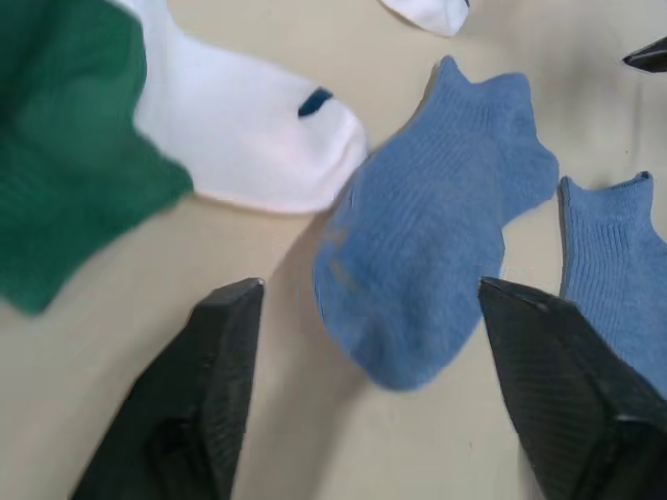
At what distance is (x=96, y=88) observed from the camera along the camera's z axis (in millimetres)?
118

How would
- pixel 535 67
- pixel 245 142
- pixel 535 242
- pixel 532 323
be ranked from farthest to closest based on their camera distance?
pixel 535 67 > pixel 535 242 > pixel 245 142 > pixel 532 323

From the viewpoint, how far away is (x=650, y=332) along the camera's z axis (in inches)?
8.49

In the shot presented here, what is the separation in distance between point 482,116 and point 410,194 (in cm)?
11.2

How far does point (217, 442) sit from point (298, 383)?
0.235ft

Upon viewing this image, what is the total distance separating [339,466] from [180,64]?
15.9cm

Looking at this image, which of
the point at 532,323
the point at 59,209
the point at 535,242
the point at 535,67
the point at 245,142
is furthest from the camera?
the point at 535,67

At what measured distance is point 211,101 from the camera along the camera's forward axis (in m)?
0.161

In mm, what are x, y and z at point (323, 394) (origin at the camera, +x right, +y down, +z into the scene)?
(-4, 47, 134)

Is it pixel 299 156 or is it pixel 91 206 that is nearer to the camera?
pixel 91 206

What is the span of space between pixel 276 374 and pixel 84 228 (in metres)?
0.072

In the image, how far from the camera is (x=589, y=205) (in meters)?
0.244

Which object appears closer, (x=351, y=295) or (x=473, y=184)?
(x=351, y=295)

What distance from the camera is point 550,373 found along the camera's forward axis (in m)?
0.068

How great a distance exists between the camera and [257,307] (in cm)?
9.2

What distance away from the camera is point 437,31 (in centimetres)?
26.1

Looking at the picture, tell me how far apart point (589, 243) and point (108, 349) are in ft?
0.781

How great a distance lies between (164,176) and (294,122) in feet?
0.217

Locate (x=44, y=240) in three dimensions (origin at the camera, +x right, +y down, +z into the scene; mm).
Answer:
(-81, -2, 113)

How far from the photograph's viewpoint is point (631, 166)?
301mm

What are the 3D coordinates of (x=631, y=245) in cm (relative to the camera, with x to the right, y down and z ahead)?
(17.6, -0.2, 24.2)

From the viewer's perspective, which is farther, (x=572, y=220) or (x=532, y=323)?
(x=572, y=220)

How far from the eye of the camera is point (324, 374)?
0.446 feet
